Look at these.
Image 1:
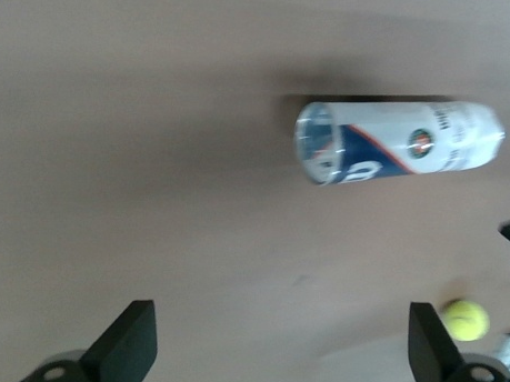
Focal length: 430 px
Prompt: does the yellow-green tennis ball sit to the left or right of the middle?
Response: right

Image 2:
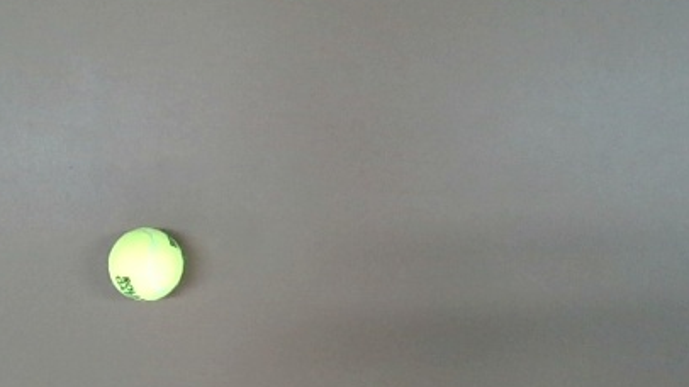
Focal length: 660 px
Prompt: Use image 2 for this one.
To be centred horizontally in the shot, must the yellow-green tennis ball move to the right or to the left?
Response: right

